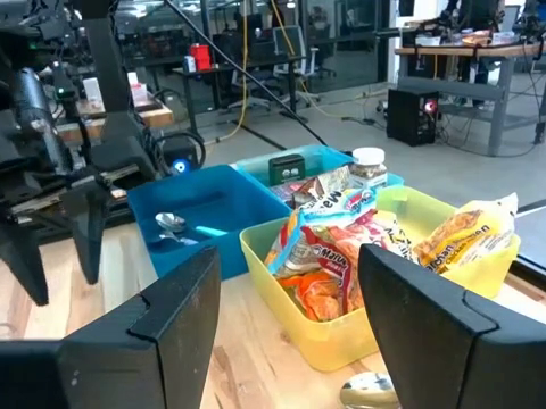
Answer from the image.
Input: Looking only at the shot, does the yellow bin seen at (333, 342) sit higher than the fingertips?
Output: no
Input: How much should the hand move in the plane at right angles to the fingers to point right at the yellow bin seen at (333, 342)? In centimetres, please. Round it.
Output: 5 centimetres right and 17 centimetres down
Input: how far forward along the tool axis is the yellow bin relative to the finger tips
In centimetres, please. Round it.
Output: 16 centimetres
